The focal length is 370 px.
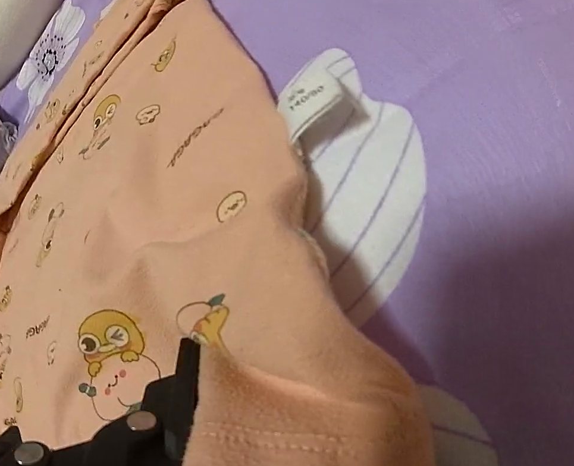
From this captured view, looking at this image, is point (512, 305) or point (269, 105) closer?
point (512, 305)

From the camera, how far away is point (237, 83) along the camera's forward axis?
0.430ft

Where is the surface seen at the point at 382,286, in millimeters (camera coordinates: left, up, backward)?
(-22, -11, -79)

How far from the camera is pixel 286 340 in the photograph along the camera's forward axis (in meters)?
0.078

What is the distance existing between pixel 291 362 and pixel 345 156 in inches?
2.09

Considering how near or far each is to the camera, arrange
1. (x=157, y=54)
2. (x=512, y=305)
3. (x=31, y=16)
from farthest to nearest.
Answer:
(x=31, y=16), (x=157, y=54), (x=512, y=305)

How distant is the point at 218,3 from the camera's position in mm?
172

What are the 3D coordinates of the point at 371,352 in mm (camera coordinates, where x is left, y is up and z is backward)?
(-18, -24, -71)

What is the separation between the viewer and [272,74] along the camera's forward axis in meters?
0.123

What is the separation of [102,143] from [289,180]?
15.1 cm

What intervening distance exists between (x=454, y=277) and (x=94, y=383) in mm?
132

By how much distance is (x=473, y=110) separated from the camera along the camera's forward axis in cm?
7.7

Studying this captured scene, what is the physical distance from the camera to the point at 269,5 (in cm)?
14.1

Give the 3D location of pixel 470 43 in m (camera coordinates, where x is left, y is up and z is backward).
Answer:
(-0.053, 0.051, -0.081)

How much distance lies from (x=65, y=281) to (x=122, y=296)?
0.219 feet

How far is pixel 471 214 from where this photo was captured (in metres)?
0.072

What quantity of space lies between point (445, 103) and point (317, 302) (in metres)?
0.058

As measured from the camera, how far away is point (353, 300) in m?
0.083

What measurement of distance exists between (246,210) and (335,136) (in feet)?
0.108

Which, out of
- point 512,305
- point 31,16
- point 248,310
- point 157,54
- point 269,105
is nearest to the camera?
point 512,305

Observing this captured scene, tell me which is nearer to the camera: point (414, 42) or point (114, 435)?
point (114, 435)

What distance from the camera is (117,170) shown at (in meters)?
0.167

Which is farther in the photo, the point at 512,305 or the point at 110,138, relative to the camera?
the point at 110,138
